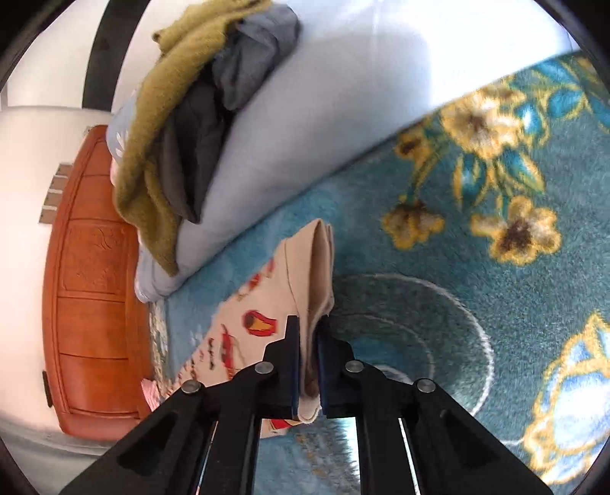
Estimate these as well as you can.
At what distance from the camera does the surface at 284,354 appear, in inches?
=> 3.5 inches
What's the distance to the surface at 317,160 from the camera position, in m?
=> 0.133 meters
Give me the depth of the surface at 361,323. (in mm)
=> 122 millimeters
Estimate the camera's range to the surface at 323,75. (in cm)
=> 10.0 centimeters
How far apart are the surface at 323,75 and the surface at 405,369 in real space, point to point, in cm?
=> 16.2 centimeters
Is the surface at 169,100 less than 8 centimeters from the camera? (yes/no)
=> No
